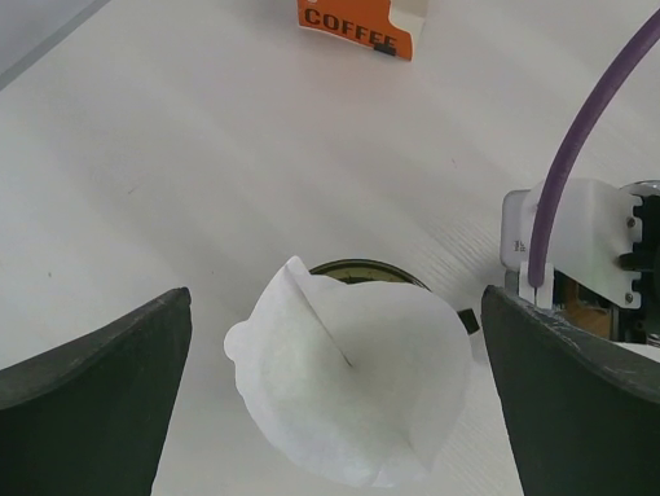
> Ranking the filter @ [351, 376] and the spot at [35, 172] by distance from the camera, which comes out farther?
The spot at [35, 172]
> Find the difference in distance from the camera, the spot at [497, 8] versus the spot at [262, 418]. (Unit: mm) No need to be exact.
306 millimetres
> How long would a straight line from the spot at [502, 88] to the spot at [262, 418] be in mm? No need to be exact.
432 millimetres
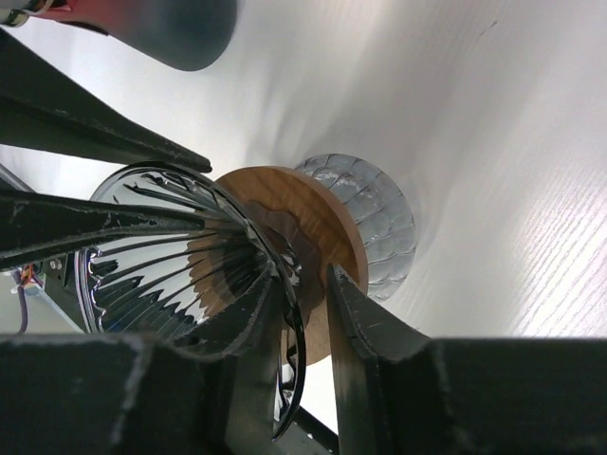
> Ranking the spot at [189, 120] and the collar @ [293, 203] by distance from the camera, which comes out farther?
The spot at [189, 120]
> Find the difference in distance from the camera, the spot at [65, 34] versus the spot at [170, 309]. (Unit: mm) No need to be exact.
203 millimetres
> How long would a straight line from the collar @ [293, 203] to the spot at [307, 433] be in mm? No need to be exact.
248 millimetres
